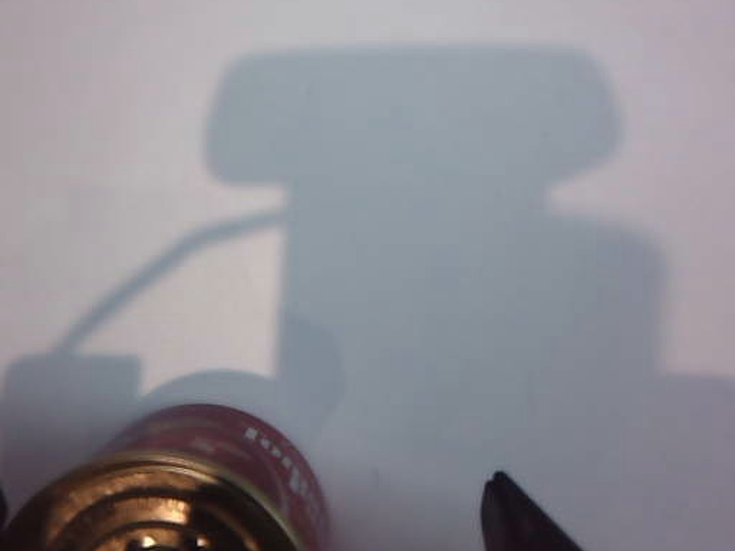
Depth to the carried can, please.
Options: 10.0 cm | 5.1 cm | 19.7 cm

10.0 cm

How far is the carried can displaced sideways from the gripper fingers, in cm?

0.7 cm left.

